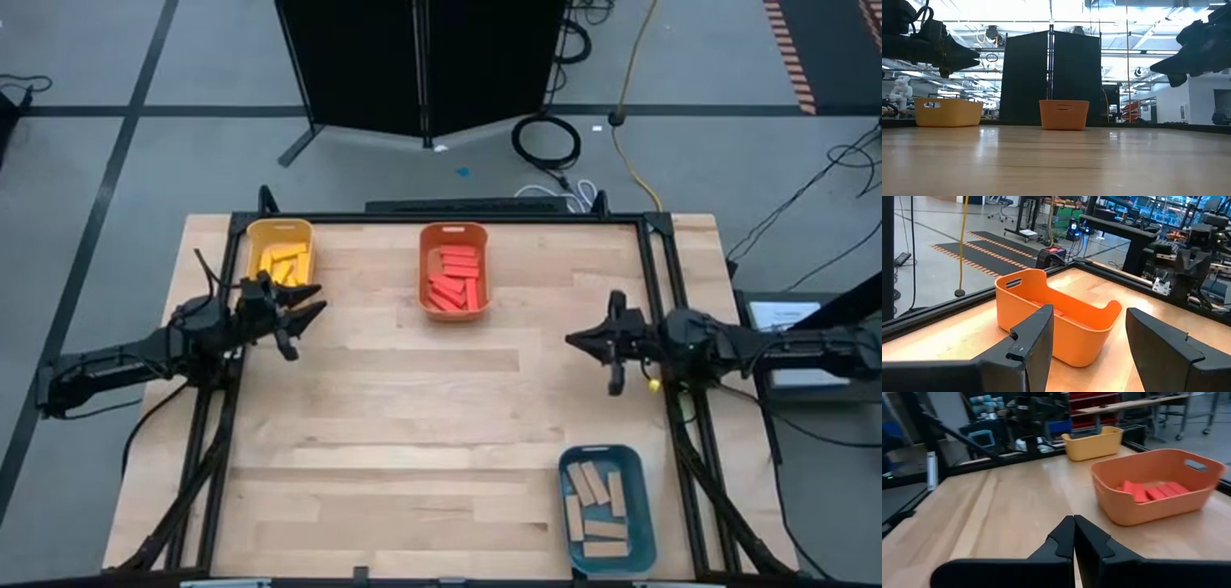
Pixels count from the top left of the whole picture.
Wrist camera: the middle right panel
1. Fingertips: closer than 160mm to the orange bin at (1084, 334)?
no
